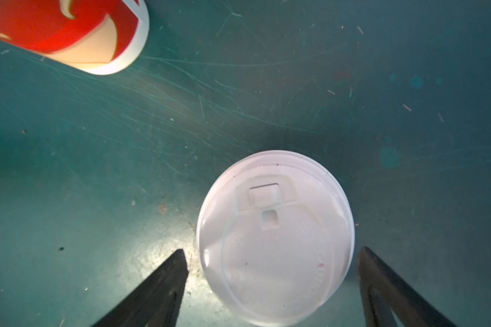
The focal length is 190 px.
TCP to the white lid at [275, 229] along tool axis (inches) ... 0.5
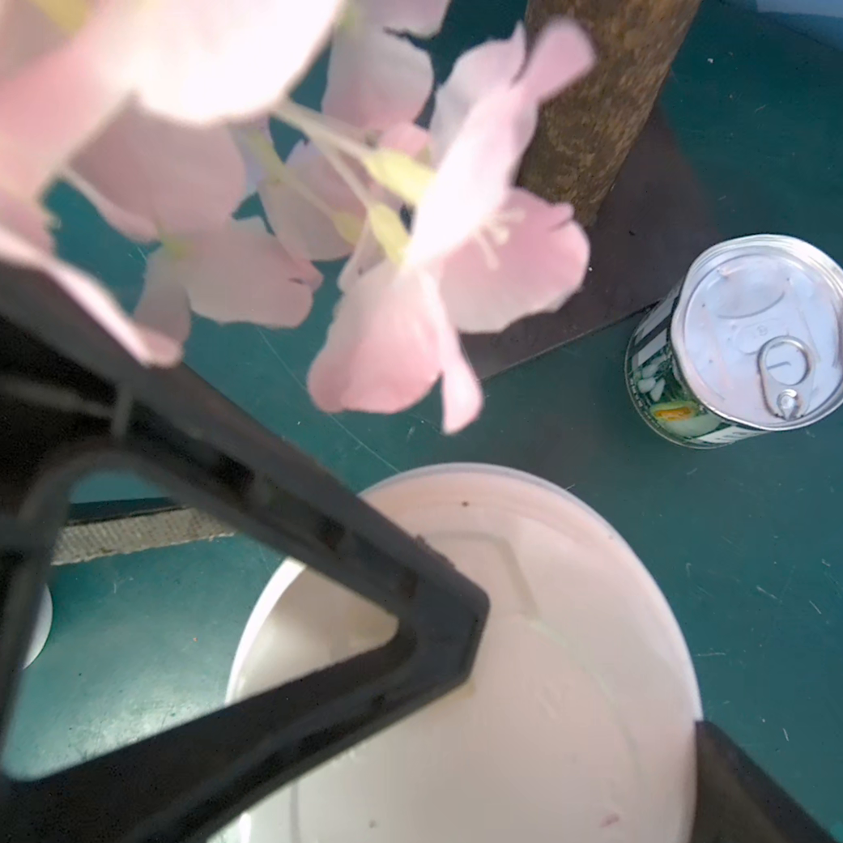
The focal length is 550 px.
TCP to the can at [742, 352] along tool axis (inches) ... 6.0
